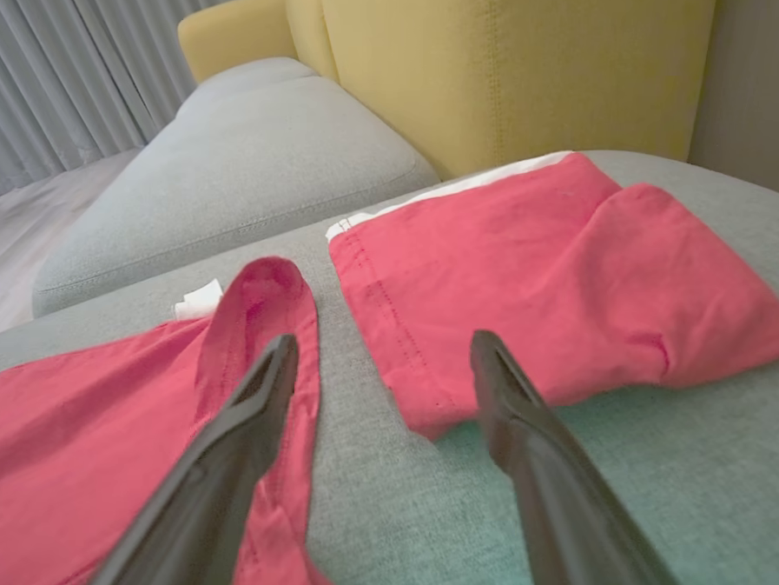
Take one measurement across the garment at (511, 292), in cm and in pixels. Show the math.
Actual size ≈ 15.4 cm
Opposite edges: (358, 324), (729, 248)
Size in pixels = √((729 − 358)² + (324 − 248)²) = 379 px
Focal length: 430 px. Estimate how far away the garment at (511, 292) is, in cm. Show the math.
Distance from the camera = focal length × actual size / size in pixels = 430 × 15.4 / 379 = 17.5 cm
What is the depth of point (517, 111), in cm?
48.5
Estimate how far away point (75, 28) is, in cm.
272.9
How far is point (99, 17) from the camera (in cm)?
273.1
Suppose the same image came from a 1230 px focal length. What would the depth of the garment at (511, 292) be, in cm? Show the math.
Distance from the camera = focal length × actual size / size in pixels = 1230 × 15.4 / 379 = 50.0 cm
